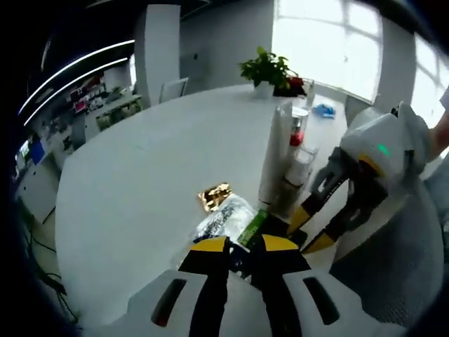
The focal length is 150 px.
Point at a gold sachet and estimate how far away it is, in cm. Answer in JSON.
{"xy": [214, 196], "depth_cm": 27.7}
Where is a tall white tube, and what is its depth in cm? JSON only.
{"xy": [273, 161], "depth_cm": 17.5}
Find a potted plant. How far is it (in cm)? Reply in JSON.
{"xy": [266, 67], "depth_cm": 79.9}
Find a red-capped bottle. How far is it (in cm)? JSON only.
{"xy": [298, 133], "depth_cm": 20.1}
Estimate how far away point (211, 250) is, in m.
0.09
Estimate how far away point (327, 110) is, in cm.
68.6
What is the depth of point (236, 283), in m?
0.16
